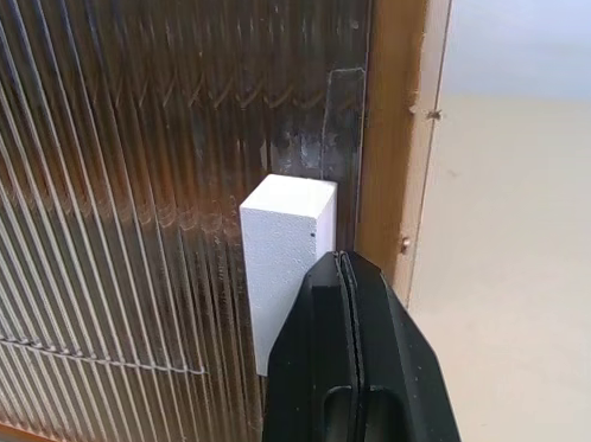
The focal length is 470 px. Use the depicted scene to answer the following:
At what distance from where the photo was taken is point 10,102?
0.123 meters

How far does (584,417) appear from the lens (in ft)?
0.762

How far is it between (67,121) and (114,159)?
0.60 inches

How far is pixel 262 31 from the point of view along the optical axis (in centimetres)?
9.6

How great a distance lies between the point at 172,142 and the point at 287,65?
3.7 cm

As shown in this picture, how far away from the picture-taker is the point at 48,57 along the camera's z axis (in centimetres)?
11.6

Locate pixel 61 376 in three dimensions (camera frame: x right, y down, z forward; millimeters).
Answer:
(-89, 59, 174)

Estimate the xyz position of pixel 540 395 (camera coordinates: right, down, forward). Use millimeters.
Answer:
(132, 94, 244)

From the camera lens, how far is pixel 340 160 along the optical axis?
104 mm

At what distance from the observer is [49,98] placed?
4.73 inches

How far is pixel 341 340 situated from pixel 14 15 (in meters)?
0.107

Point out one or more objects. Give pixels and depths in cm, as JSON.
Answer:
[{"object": "white handle", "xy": [285, 254], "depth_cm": 10.0}]

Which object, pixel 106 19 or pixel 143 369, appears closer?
pixel 106 19

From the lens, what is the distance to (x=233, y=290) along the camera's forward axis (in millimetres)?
129

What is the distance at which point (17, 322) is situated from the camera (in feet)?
0.546

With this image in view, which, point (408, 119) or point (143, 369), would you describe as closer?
point (408, 119)

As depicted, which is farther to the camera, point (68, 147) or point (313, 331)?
point (68, 147)

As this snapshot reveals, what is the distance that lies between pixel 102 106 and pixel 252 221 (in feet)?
0.168
